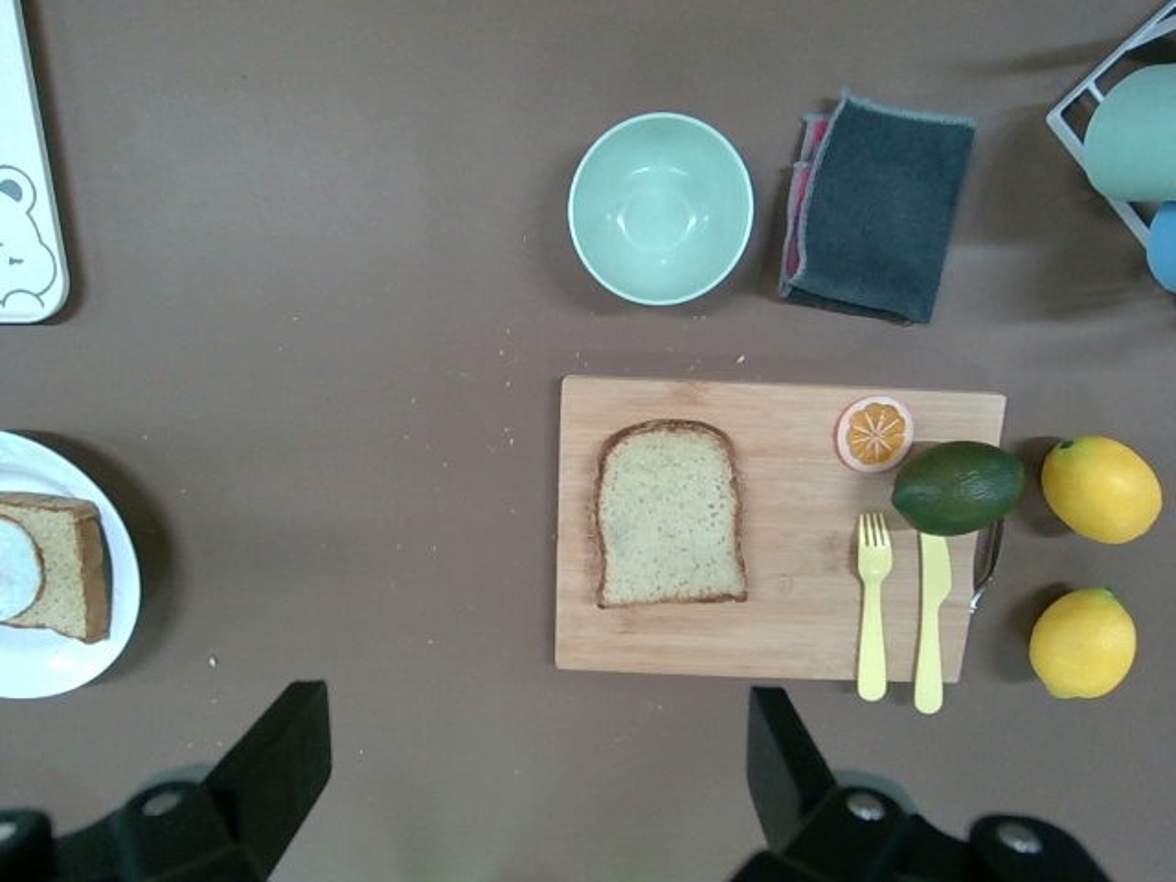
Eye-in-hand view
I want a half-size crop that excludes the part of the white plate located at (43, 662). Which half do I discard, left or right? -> left
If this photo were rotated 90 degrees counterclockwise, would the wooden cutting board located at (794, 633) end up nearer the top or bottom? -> top
